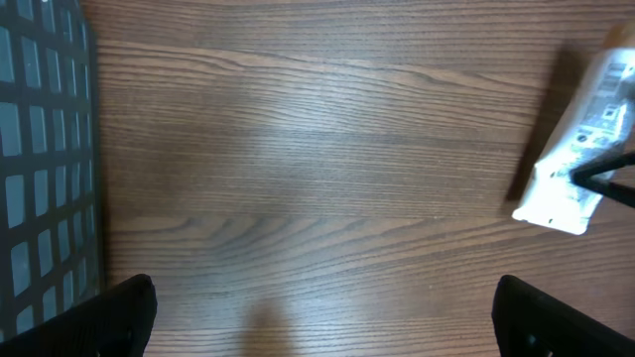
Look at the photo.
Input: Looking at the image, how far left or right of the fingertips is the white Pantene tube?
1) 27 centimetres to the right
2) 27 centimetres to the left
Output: 1)
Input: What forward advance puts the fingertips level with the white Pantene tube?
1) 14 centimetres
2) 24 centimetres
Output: 2)
